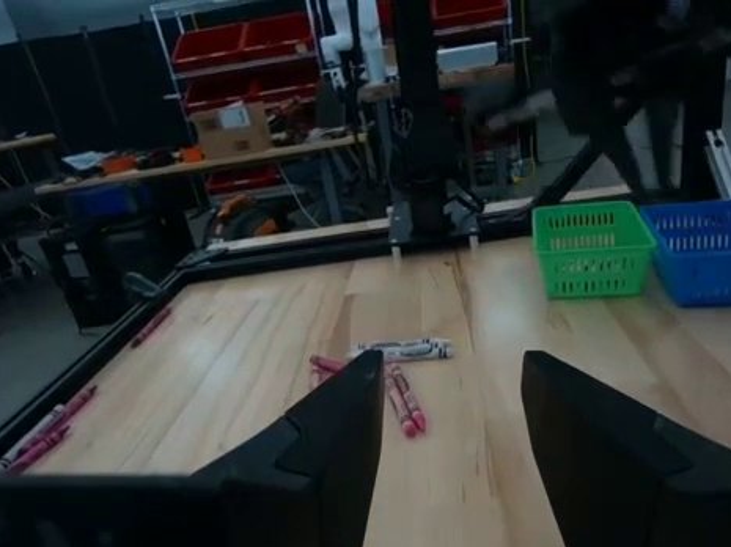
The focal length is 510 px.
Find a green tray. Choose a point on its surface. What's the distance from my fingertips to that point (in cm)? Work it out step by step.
Where the fingertips would meet: at (463, 376), depth ~ 11.0 cm
Green tray: at (576, 252), depth ~ 48.5 cm
Forward = object depth - fingertip depth = 48.5 - 11.0 = 37.5 cm
Right of the fingertips ~ 14.2 cm
Down from the fingertips ~ -5.3 cm
Distance = sqrt(forward**2 + right**2 + down**2) = sqrt(37.5**2 + 14.2**2 + (-5.3)**2) = 40.4 cm
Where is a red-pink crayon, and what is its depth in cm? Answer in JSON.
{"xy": [52, 439], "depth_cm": 41.7}
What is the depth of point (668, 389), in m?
0.368
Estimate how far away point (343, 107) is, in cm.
287.8
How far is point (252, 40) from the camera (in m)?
3.624
